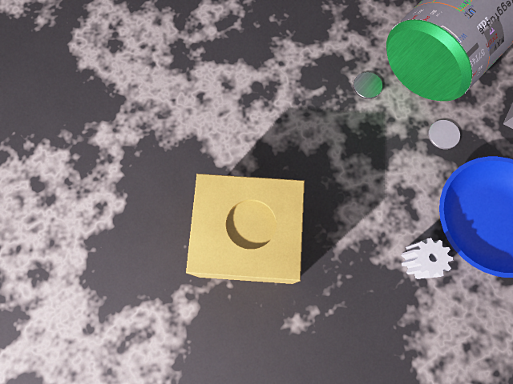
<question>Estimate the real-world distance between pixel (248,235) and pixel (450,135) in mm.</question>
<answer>About 175 millimeters.</answer>
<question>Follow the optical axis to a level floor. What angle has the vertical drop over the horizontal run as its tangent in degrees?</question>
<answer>About 76 deg.</answer>
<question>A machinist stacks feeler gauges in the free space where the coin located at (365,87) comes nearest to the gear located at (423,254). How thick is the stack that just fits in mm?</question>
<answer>About 112 millimeters.</answer>
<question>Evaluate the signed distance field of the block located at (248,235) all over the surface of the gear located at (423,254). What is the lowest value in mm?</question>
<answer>About 74 millimeters.</answer>
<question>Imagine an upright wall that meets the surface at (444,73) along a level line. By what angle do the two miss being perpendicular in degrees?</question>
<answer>About 90 deg.</answer>
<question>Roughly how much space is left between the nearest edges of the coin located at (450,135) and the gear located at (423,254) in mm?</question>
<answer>About 73 millimeters.</answer>
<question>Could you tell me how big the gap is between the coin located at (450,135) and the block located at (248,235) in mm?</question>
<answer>About 110 millimeters.</answer>
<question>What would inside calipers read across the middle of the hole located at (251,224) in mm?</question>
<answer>About 29 millimeters.</answer>
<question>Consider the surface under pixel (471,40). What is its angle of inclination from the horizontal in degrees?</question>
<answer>About 24 deg.</answer>
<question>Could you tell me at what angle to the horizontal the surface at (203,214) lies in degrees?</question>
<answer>About 0 deg.</answer>
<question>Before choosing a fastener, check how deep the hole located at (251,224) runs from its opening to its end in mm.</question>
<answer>About 4 millimeters.</answer>
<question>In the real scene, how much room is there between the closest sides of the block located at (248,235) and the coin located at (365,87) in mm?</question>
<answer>About 96 millimeters.</answer>
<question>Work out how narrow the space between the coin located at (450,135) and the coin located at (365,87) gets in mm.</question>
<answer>About 45 millimeters.</answer>
